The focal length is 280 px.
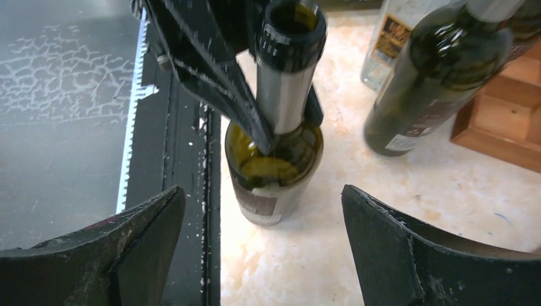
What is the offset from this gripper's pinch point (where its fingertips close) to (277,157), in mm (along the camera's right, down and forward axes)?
(9, -19, 30)

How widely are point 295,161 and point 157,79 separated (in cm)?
36.1

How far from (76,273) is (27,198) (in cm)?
46.5

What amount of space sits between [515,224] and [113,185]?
1.768 feet

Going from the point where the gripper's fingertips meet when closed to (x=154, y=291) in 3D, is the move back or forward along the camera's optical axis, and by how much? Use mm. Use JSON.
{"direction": "back", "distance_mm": 40}

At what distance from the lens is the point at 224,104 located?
0.176 meters

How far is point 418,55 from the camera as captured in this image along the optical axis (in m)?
0.220

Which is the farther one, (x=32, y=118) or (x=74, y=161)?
(x=32, y=118)

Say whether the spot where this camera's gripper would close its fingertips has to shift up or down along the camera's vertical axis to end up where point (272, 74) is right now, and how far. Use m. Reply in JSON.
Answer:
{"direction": "up", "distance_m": 0.054}

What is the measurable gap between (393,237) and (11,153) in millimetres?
567

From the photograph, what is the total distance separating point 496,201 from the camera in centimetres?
34.9

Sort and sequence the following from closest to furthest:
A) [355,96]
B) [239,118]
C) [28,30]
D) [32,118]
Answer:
1. [239,118]
2. [355,96]
3. [32,118]
4. [28,30]

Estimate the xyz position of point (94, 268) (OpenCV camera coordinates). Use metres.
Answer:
(-0.046, 0.030, 0.072)

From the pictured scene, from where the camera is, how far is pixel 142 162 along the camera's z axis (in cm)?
40.8

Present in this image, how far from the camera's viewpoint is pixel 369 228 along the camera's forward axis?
11.0 cm

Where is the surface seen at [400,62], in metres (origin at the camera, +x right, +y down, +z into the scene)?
(0.116, -0.082, 0.245)

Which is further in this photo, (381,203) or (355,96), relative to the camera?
(355,96)

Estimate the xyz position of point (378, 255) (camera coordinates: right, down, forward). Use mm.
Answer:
(40, 37, 102)

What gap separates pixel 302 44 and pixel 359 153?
1.011ft

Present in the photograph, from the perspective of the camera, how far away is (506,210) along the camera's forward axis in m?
0.344

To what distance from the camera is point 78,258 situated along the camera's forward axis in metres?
0.066

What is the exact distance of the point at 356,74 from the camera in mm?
427

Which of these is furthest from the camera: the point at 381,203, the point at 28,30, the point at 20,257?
the point at 28,30

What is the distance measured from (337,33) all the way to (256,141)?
0.369 meters

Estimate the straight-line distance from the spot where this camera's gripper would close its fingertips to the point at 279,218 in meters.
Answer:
0.170

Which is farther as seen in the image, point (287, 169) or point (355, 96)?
point (355, 96)

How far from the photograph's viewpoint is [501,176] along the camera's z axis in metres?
0.358
